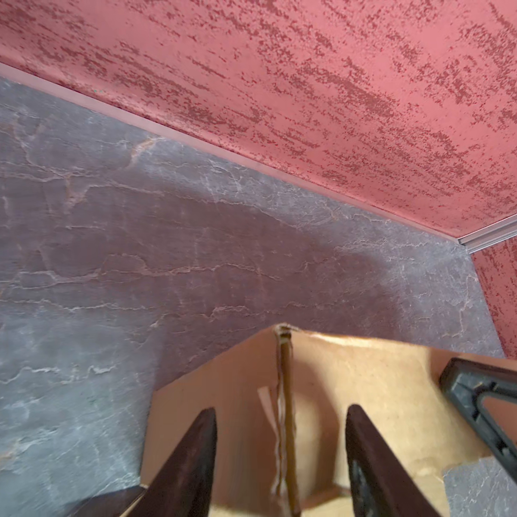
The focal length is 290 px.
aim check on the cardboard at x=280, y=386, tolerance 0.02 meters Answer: Yep
